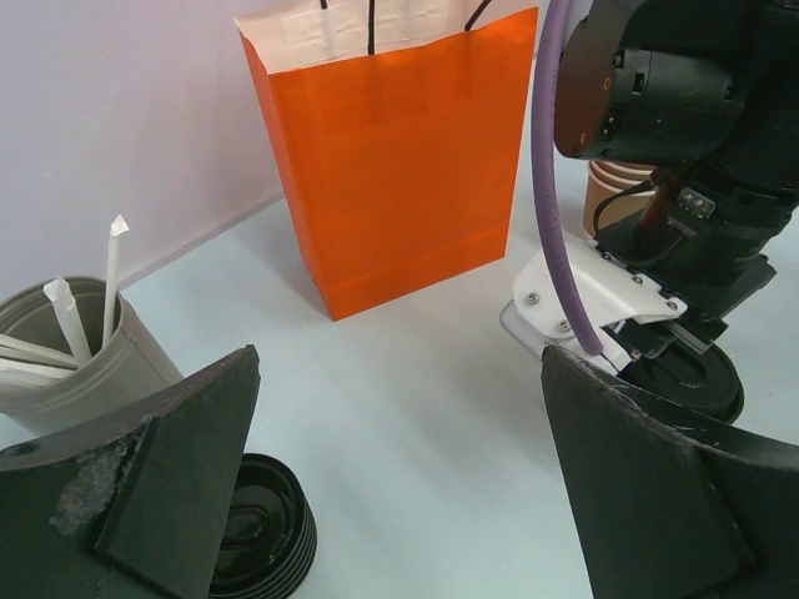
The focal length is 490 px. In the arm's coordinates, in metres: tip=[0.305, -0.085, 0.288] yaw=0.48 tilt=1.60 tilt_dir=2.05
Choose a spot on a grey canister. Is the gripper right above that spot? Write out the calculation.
Grey canister: at (131, 368)
Going straight down, the gripper lands at: (433, 574)
Gap right in the image ≈ -0.206 m
Gap up in the image ≈ 0.108 m
Image right, in the arm's axes = (cos(yaw), sin(yaw)) = (cos(0.48), sin(0.48)) = (0.887, 0.462)
Image up, in the arm's axes = (-sin(yaw), cos(yaw)) = (-0.462, 0.887)
Move = gap right · image right + gap up · image up = -0.206 · (0.887, 0.462) + 0.108 · (-0.462, 0.887) = (-0.233, 0.001) m
Goal = tip + move = (0.305, -0.085) + (-0.233, 0.001) = (0.072, -0.084) m
Length of the move = √((-0.233)² + 0.001²) = 0.233 m
Lined up (within 0.02 m)? 0.233 ≥ 0.02, so no
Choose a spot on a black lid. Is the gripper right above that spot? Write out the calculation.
Black lid: at (267, 549)
Going straight down, the gripper lands at: (433, 574)
Gap right in the image ≈ -0.103 m
Gap up in the image ≈ 0.001 m
Image right, in the arm's axes = (cos(yaw), sin(yaw)) = (cos(0.48), sin(0.48)) = (0.887, 0.462)
Image up, in the arm's axes = (-sin(yaw), cos(yaw)) = (-0.462, 0.887)
Move = gap right · image right + gap up · image up = -0.103 · (0.887, 0.462) + 0.001 · (-0.462, 0.887) = (-0.092, -0.047) m
Goal = tip + move = (0.305, -0.085) + (-0.092, -0.047) = (0.213, -0.132) m
Length of the move = √((-0.092)² + (-0.047)²) = 0.103 m
Lined up (within 0.02 m)? 0.103 ≥ 0.02, so no
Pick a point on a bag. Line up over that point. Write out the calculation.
Bag: at (392, 106)
Going straight down, the gripper lands at: (433, 574)
Gap right in the image ≈ -0.011 m
Gap up in the image ≈ 0.257 m
Image right, in the arm's axes = (cos(yaw), sin(yaw)) = (cos(0.48), sin(0.48)) = (0.887, 0.462)
Image up, in the arm's axes = (-sin(yaw), cos(yaw)) = (-0.462, 0.887)
Move = gap right · image right + gap up · image up = -0.011 · (0.887, 0.462) + 0.257 · (-0.462, 0.887) = (-0.128, 0.223) m
Goal = tip + move = (0.305, -0.085) + (-0.128, 0.223) = (0.177, 0.138) m
Length of the move = √((-0.128)² + 0.223²) = 0.257 m
Lined up already (within 0.02 m)? 0.257 ≥ 0.02, so no
